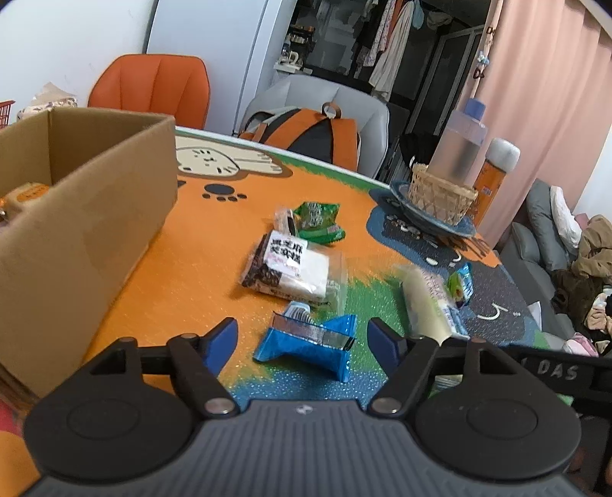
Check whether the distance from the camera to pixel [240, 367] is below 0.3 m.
yes
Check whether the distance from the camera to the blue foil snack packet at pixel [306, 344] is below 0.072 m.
no
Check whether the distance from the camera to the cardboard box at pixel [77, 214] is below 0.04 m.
no
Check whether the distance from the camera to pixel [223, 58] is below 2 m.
yes
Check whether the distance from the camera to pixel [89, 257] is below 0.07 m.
no
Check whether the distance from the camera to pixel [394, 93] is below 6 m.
yes
